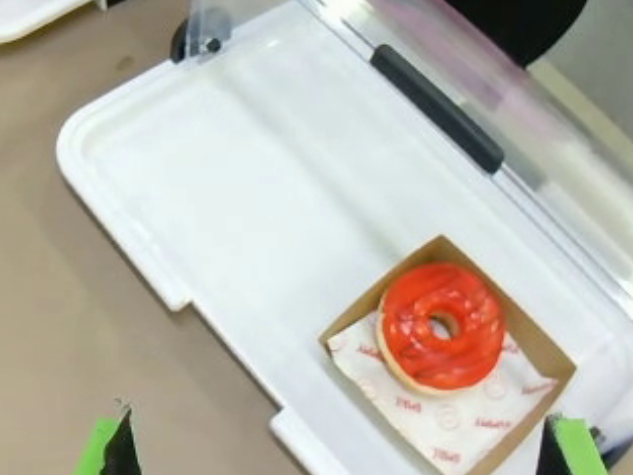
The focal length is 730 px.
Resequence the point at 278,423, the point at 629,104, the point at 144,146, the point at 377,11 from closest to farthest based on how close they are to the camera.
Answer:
the point at 377,11
the point at 278,423
the point at 144,146
the point at 629,104

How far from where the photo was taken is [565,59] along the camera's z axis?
1.993m

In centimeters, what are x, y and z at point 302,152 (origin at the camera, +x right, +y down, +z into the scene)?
(-1.1, -6.8, 58.0)

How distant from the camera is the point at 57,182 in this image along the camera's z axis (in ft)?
1.778

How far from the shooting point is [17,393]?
1.524 ft

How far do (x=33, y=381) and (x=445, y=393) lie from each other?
11.18 inches

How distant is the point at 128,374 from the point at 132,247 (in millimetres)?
89

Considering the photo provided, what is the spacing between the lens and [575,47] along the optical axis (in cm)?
203.0

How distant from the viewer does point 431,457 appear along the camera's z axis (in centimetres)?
47.6

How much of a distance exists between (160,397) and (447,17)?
0.312 meters

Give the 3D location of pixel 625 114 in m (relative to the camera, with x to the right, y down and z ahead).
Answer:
(0.885, -0.352, 1.940)

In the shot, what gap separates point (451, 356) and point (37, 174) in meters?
0.342

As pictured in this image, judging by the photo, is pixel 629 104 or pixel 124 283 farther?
pixel 629 104

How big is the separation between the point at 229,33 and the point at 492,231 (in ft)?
0.879

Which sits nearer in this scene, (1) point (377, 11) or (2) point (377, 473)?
(1) point (377, 11)

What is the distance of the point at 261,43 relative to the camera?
62.3 centimetres

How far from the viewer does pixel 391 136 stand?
0.602 m

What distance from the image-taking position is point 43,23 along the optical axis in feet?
1.911

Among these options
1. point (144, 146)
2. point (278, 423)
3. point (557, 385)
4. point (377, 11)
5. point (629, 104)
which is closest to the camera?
point (377, 11)

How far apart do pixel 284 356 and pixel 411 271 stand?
0.352 feet

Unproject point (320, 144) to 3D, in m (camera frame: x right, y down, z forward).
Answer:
(0.003, -0.075, 0.587)

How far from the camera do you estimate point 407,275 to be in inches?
20.05

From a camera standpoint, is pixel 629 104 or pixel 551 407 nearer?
pixel 551 407
